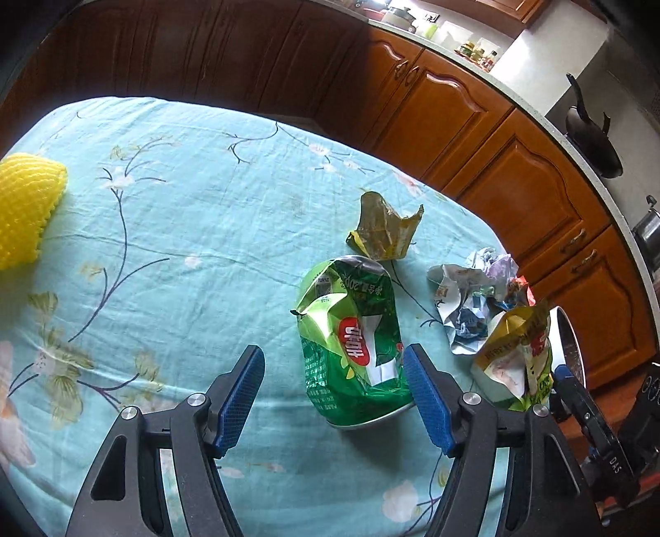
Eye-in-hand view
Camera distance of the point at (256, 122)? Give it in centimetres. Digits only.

29.1

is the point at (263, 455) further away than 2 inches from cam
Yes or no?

yes

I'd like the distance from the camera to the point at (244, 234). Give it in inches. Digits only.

7.7

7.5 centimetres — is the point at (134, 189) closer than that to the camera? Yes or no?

no

